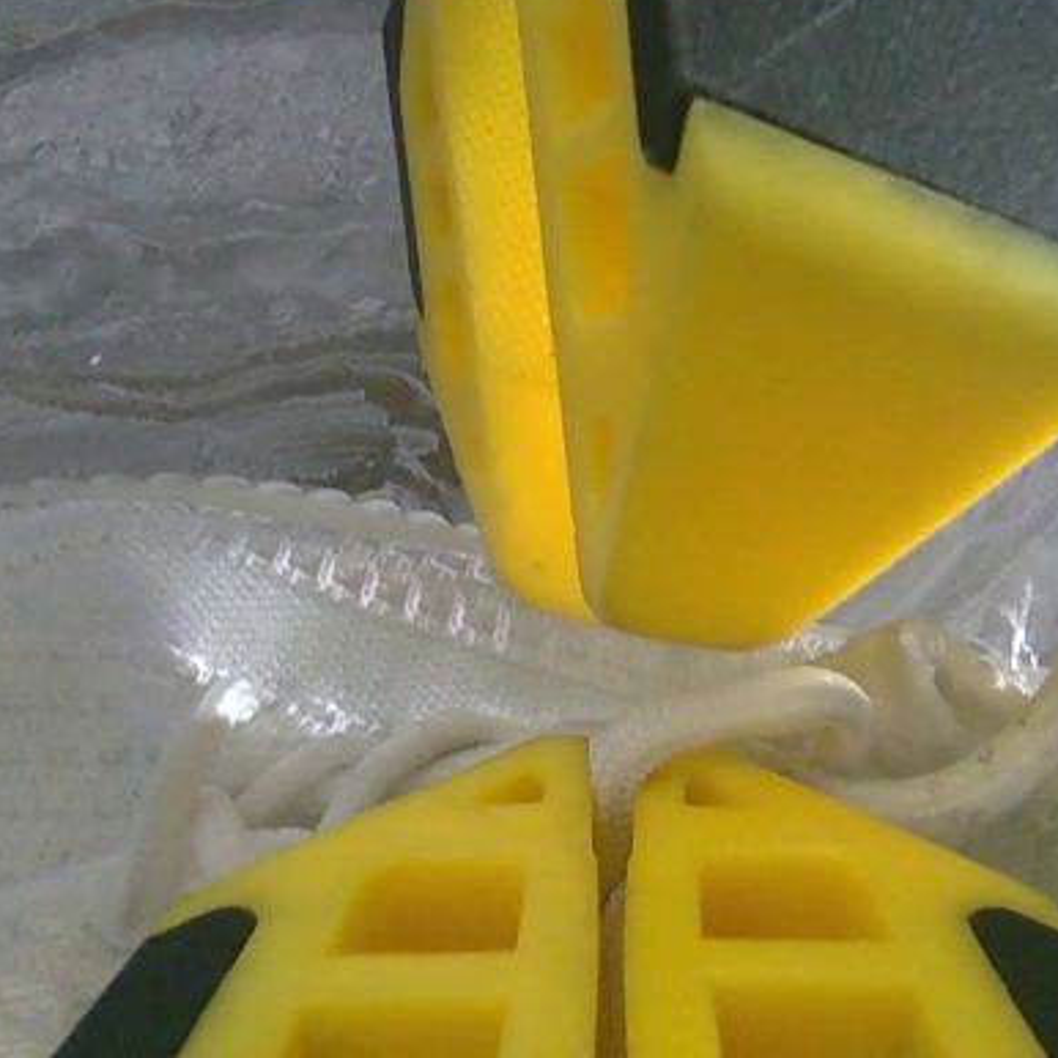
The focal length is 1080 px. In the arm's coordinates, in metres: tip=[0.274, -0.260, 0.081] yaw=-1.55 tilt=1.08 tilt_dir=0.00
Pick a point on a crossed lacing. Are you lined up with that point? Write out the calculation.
Crossed lacing: pixel (842, 722)
Spot straight below the gripper: (590, 942)
Offset right in the image ≈ 0.019 m
Offset up in the image ≈ 0.005 m
Image right, in the arm's axes = (cos(yaw), sin(yaw)) = (cos(-1.55), sin(-1.55)) = (0.021, -1.000)
Image up, in the arm's axes = (-sin(yaw), cos(yaw)) = (1.000, 0.021)
Move = offset right × image right + offset up × image up = 0.019 × (0.021, -1.000) + 0.005 × (1.000, 0.021) = (0.005, -0.019) m
New position = tip + move = (0.274, -0.260) + (0.005, -0.019) = (0.279, -0.279) m
Length of the move = √(0.005² + (-0.019)²) = 0.01965 m
Lined up (within 0.02 m)? 0.01965 < 0.02, so yes
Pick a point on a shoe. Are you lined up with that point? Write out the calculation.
Shoe: pixel (15, 716)
Spot straight below the gripper: (590, 942)
Offset right in the image ≈ -0.073 m
Offset up in the image ≈ 0.020 m
Image right, in the arm's axes = (cos(yaw), sin(yaw)) = (cos(-1.55), sin(-1.55)) = (0.021, -1.000)
Image up, in the arm's axes = (-sin(yaw), cos(yaw)) = (1.000, 0.021)
Move = offset right × image right + offset up × image up = -0.073 × (0.021, -1.000) + 0.020 × (1.000, 0.021) = (0.018, 0.073) m
New position = tip + move = (0.274, -0.260) + (0.018, 0.073) = (0.292, -0.187) m
Length of the move = √(0.018² + 0.073²) = 0.075 m
Lined up (within 0.02 m)? 0.075 ≥ 0.02, so no
